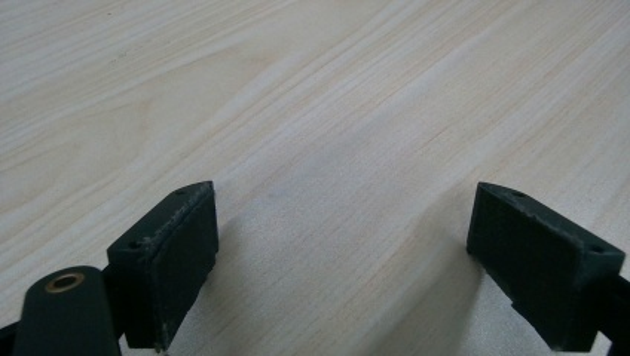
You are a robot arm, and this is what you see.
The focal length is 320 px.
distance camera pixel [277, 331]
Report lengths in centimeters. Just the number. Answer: 9.7
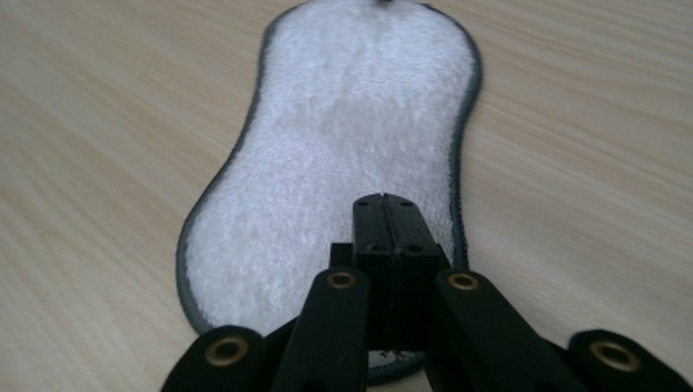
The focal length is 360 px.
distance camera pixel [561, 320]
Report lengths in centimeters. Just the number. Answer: 11.5
